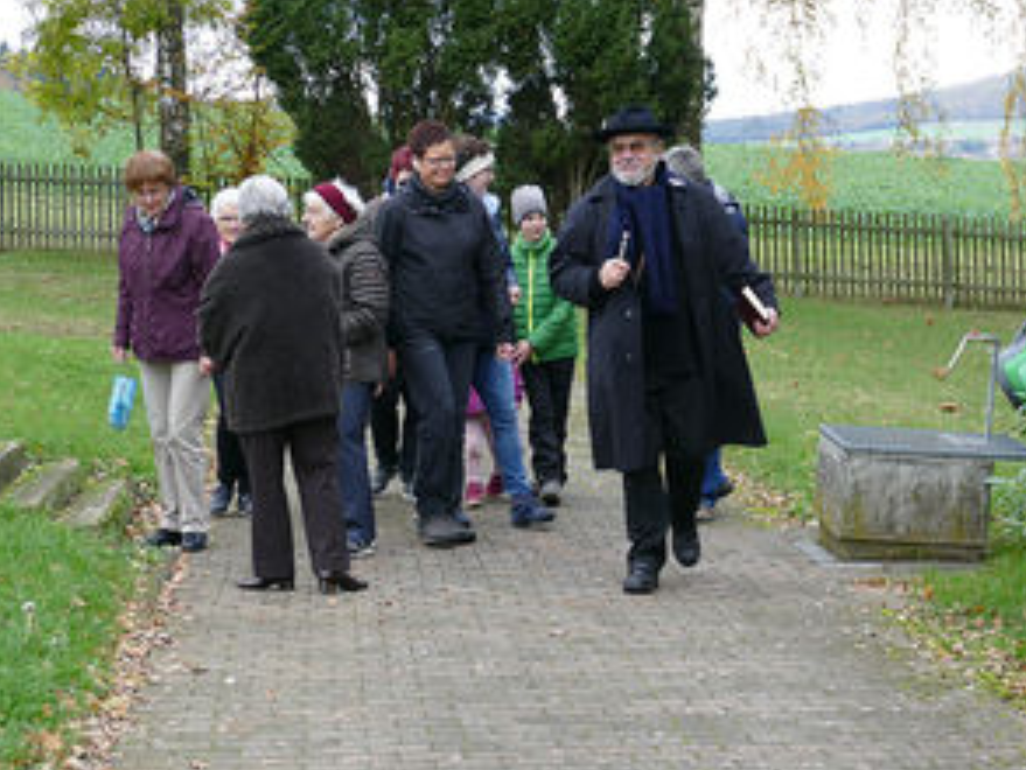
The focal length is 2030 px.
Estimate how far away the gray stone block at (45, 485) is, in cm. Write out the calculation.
Endpoints: (24, 509), (75, 459)
Actual size ≈ 37.2 cm
Apparent size = √((75 − 24)² + (509 − 459)²) = 71 px
Depth = focal length × actual size / apparent size = 2030 × 37.2 / 71 = 1063.6 cm
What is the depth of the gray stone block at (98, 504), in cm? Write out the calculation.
Endpoints: (64, 512), (134, 505)
Actual size ≈ 35.8 cm
Apparent size = √((134 − 64)² + (512 − 505)²) = 70 px
Depth = focal length × actual size / apparent size = 2030 × 35.8 / 70 = 1038.2 cm
